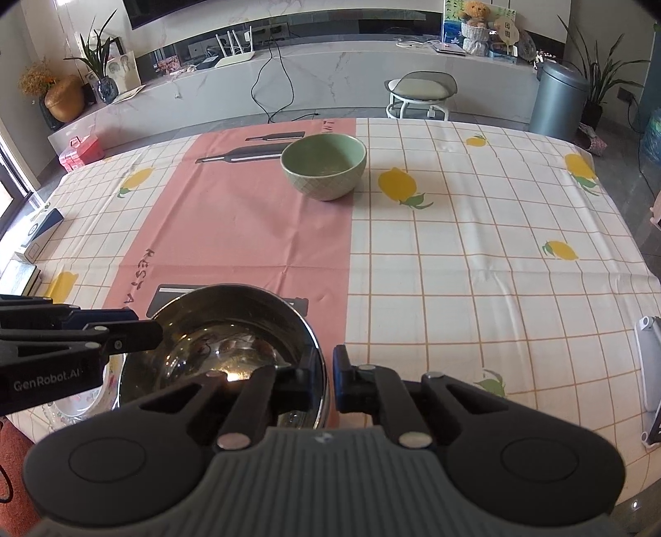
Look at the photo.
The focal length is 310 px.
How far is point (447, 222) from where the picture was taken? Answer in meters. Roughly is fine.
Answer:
The depth of point (447, 222) is 0.32 meters.
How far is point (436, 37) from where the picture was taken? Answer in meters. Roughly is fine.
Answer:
The depth of point (436, 37) is 1.17 meters.
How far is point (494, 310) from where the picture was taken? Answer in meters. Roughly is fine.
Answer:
The depth of point (494, 310) is 0.26 meters.
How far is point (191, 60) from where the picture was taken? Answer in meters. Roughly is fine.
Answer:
The depth of point (191, 60) is 1.33 meters.
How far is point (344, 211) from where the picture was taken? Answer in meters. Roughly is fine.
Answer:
The depth of point (344, 211) is 0.35 meters.
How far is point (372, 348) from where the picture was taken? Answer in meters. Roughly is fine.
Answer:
The depth of point (372, 348) is 0.25 meters.
